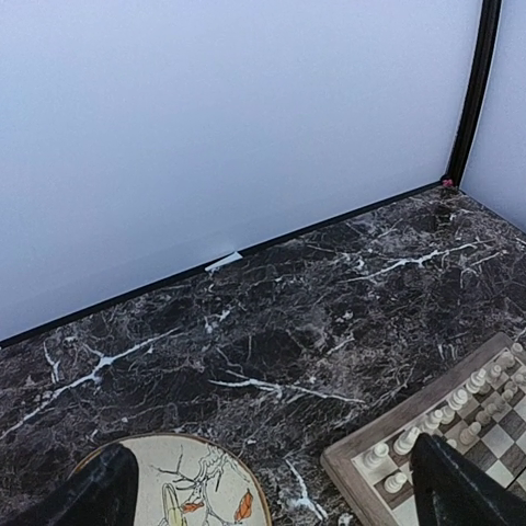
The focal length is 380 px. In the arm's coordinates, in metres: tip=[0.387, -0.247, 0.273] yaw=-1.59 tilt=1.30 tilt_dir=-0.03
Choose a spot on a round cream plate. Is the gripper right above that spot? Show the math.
Round cream plate: at (194, 484)
Going straight down, the gripper lands: below the picture
Gap right in the picture ≈ -0.068 m
Gap up in the picture ≈ 0.068 m
Picture right, in the arm's axes = (cos(yaw), sin(yaw)) = (cos(-1.59), sin(-1.59)) = (-0.019, -1.000)
Picture up, in the arm's axes = (-sin(yaw), cos(yaw)) = (1.000, -0.019)
Move = gap right · picture right + gap up · picture up = -0.068 · (-0.019, -1.000) + 0.068 · (1.000, -0.019) = (0.069, 0.067) m
New position = tip + move = (0.387, -0.247) + (0.069, 0.067) = (0.456, -0.180) m
Distance to move = √(0.069² + 0.067²) = 0.096 m
Lined up (within 0.02 m)? 0.096 ≥ 0.02, so no
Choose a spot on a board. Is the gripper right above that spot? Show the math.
Board: at (513, 448)
Going straight down, the gripper lands: below the picture
Gap right in the picture ≈ 0.253 m
Gap up in the picture ≈ 0.071 m
Picture right, in the arm's axes = (cos(yaw), sin(yaw)) = (cos(-1.59), sin(-1.59)) = (-0.019, -1.000)
Picture up, in the arm's axes = (-sin(yaw), cos(yaw)) = (1.000, -0.019)
Move = gap right · picture right + gap up · picture up = 0.253 · (-0.019, -1.000) + 0.071 · (1.000, -0.019) = (0.066, -0.254) m
New position = tip + move = (0.387, -0.247) + (0.066, -0.254) = (0.453, -0.501) m
Distance to move = √(0.066² + (-0.254)²) = 0.262 m
Lined up (within 0.02 m)? 0.262 ≥ 0.02, so no
